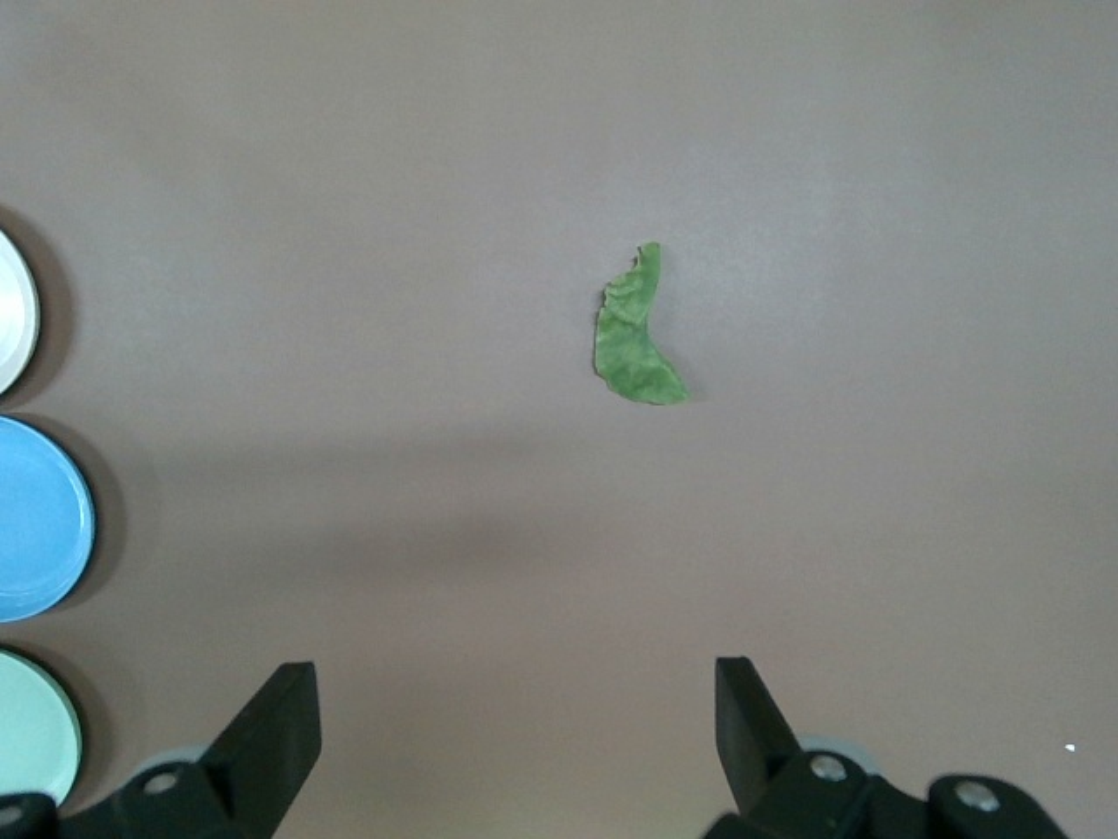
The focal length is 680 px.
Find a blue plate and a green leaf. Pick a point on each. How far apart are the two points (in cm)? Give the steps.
Blue plate: pixel (44, 493), depth ≈ 63.5 cm
Green leaf: pixel (638, 374), depth ≈ 61.3 cm
Offset in the image plane ≈ 57.1 cm
Depth offset = 63.5 - 61.3 = 2.2 cm
Distance = sqrt(offset in the image plane^2 + depth offset^2) = sqrt(57.1^2 + 2.2^2) = 57.1 cm
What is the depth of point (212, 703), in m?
0.669
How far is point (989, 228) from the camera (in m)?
0.590
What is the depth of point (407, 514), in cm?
63.9
